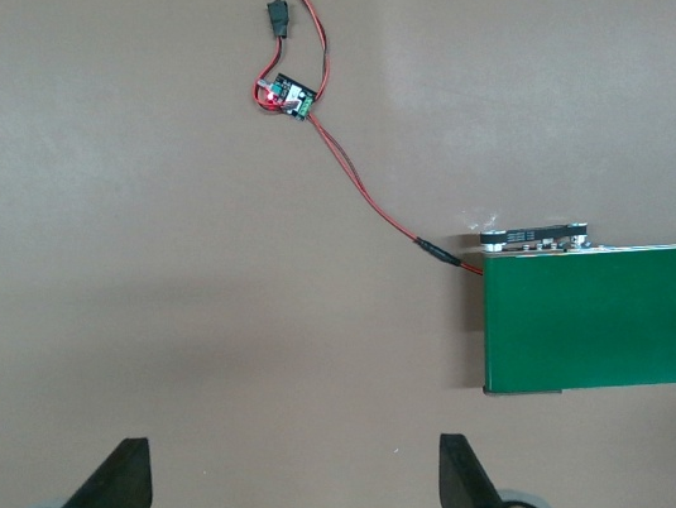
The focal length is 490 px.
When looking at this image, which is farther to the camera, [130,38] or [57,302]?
[57,302]

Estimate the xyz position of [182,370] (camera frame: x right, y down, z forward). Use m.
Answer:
(-0.194, 0.146, 0.605)

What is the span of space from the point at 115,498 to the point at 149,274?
1.634ft

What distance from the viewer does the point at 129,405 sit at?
612 mm

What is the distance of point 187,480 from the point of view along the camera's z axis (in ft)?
2.051

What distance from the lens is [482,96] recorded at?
0.556 m

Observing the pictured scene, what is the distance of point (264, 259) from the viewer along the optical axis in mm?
585

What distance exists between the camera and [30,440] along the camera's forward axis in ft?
2.036

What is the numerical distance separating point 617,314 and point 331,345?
1.037 feet

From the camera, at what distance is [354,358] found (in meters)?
0.600

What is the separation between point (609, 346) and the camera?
1.702 feet

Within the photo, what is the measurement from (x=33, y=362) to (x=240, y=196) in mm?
341

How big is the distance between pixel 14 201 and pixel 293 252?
34.2 cm

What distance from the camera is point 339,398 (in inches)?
23.92

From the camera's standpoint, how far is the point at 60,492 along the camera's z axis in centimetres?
63.0

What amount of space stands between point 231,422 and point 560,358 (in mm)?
396

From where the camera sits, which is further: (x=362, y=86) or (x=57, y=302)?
(x=57, y=302)

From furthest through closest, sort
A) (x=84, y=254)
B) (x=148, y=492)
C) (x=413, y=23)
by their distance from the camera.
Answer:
(x=84, y=254)
(x=413, y=23)
(x=148, y=492)

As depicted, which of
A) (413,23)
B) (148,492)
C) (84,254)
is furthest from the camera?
(84,254)

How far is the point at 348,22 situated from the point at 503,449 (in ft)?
1.790

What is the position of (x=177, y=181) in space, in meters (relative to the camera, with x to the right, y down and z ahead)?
(-0.189, -0.085, 0.573)

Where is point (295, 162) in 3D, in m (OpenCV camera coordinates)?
(-0.050, -0.106, 0.569)
